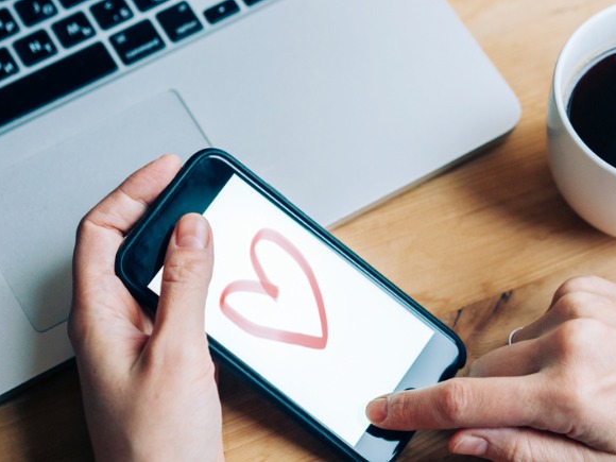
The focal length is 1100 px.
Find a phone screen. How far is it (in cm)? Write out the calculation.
Pixel: (304, 312)
Opposite edges: (206, 209), (380, 394)
Apparent size = sqrt((380 - 206)**2 + (394 - 209)**2) = 254 px
Actual size ~ 9.4 cm
Depth = focal length * actual size / apparent size = 1100 * 9.4 / 254 = 40.7 cm
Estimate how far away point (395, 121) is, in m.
0.437
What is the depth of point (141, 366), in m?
0.376
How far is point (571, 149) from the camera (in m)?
0.397
